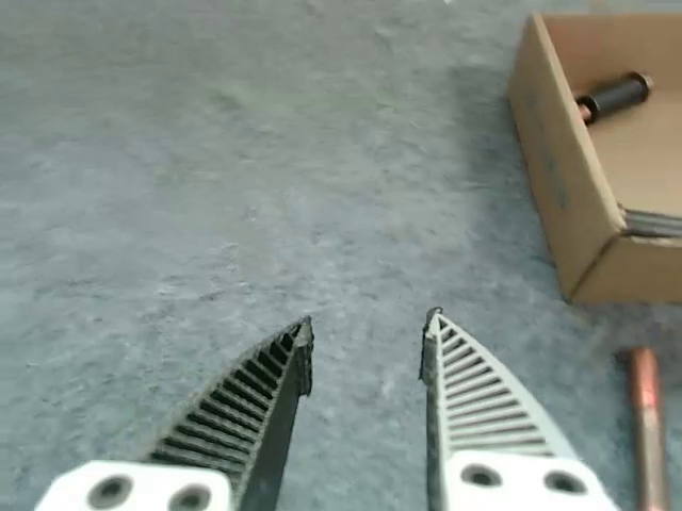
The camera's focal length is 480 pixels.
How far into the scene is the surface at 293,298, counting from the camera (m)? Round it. 0.22
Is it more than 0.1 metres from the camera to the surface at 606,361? Yes.
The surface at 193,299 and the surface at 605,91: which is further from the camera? surface at 605,91
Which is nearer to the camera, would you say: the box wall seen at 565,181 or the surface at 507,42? box wall seen at 565,181
